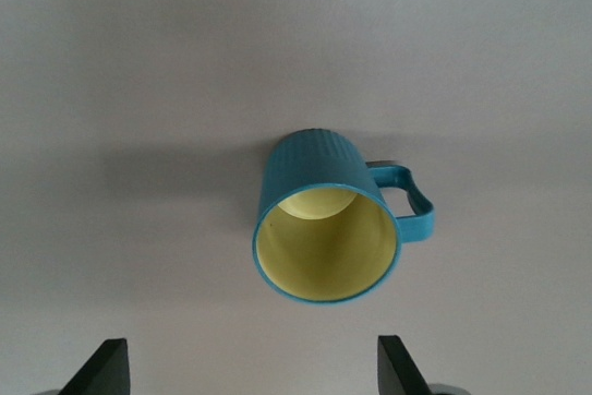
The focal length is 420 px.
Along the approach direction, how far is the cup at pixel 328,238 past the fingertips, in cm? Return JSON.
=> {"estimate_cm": 14.5}
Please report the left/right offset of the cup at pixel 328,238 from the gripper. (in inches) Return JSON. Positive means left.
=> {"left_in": -1.8}
